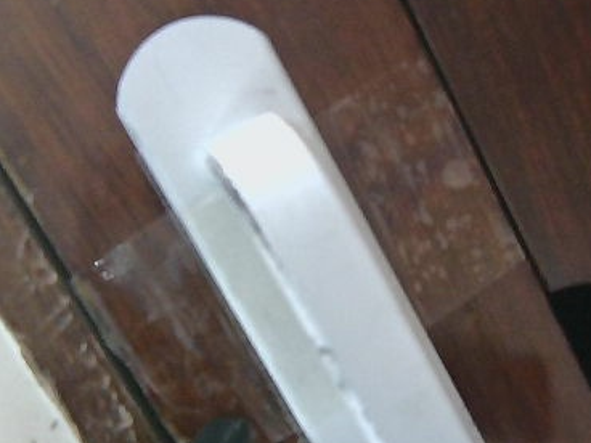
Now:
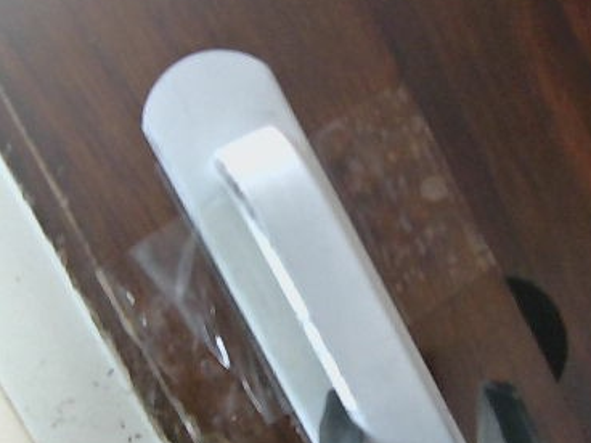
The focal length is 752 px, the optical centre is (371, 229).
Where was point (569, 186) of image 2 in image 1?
out of view
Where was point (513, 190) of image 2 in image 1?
out of view
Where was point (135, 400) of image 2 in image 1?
out of view
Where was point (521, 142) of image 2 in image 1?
out of view
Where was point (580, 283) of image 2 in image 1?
out of view
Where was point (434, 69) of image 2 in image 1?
out of view
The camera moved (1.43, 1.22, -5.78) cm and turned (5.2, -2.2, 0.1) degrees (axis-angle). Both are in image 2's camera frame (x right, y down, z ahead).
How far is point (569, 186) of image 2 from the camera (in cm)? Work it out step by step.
Match in image 1: out of view, so can't triangulate
Depth: about 21.9 cm
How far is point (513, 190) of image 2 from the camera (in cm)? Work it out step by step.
Match in image 1: out of view, so can't triangulate
Depth: about 21.6 cm
